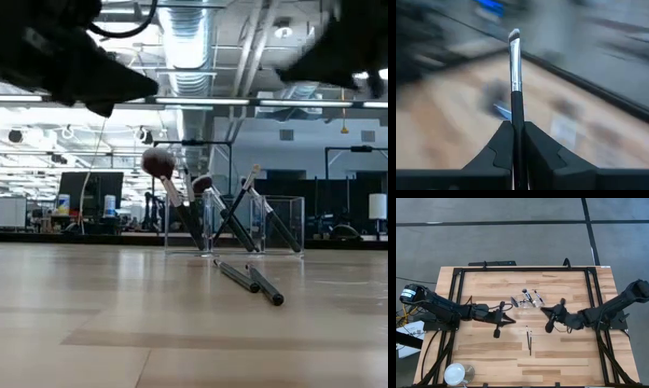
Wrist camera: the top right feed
farther from camera: the spot at pixel (401,128) or the spot at pixel (510,128)?
Answer:
spot at pixel (401,128)
What's the depth to the spot at pixel (583,131) (cm)?
Answer:
40.1
How do the spot at pixel (525,187) and the spot at pixel (611,128) compare, which is closer to the camera?
Answer:
spot at pixel (525,187)
